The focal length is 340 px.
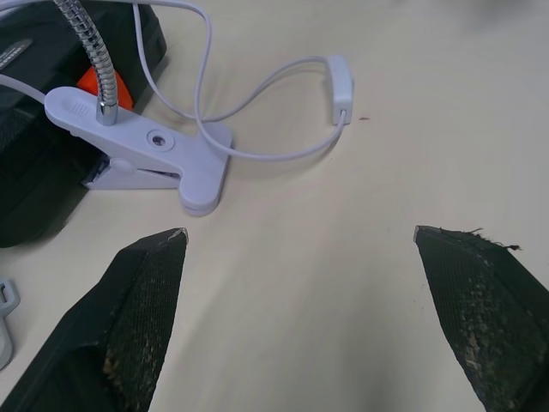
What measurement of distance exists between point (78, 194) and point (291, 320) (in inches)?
6.84

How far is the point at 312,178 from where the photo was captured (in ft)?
0.73

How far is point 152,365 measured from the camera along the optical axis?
7.2cm

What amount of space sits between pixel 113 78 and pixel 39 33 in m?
0.11

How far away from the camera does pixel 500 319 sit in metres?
0.07

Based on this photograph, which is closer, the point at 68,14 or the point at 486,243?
the point at 486,243

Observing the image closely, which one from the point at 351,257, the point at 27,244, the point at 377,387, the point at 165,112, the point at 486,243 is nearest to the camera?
the point at 486,243

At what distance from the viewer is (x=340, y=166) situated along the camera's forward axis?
22.6 cm

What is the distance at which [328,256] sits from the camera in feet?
0.62

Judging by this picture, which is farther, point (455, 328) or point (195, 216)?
point (195, 216)

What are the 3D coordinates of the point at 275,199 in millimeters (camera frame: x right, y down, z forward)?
(1, -5, 218)

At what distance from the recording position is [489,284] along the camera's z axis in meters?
0.07

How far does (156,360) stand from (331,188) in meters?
0.16

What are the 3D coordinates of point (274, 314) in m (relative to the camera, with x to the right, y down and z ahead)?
(0.000, 0.055, 0.173)

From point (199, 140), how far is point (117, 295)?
7.19 inches

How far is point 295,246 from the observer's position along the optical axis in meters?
0.20

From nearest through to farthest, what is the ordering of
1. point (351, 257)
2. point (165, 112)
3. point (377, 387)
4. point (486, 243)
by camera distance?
point (486, 243) → point (377, 387) → point (351, 257) → point (165, 112)

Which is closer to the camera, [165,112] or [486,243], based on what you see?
[486,243]

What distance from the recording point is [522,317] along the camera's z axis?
2.38 inches

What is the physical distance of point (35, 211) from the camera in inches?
8.09

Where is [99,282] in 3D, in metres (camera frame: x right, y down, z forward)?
(-0.035, 0.015, 0.067)

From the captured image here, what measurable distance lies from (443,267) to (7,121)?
0.22 m

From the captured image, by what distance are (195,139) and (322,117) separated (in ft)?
0.32
